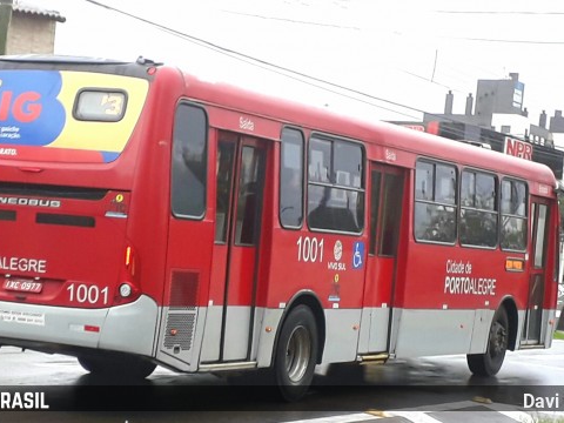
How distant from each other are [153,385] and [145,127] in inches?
155

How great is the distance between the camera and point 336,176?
1309 cm

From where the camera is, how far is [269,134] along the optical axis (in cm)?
1181

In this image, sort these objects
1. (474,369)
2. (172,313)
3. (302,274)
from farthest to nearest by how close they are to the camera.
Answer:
(474,369) → (302,274) → (172,313)

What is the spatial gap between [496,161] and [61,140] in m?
8.46

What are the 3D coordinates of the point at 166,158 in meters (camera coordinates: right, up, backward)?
(-1.03, 0.48, -10.25)

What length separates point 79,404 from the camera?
11.1 m

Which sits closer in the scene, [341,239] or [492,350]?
[341,239]

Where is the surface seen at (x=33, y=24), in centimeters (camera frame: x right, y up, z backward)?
(-715, 539, -3302)

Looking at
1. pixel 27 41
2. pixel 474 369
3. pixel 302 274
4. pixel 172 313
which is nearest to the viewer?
pixel 172 313

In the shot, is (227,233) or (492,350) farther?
(492,350)

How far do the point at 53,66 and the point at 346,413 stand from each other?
15.6 ft

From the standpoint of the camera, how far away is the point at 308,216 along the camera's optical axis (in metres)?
12.5

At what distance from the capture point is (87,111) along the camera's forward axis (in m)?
10.4

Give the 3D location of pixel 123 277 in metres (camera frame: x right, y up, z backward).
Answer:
(-1.38, -0.58, -10.03)

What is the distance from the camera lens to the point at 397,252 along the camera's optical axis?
1462cm

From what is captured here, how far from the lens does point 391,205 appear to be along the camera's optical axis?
14510 millimetres

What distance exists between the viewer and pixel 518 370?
62.8 feet

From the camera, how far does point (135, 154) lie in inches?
397

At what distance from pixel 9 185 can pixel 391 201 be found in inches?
220

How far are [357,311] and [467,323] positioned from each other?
3342 mm

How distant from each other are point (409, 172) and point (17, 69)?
570cm
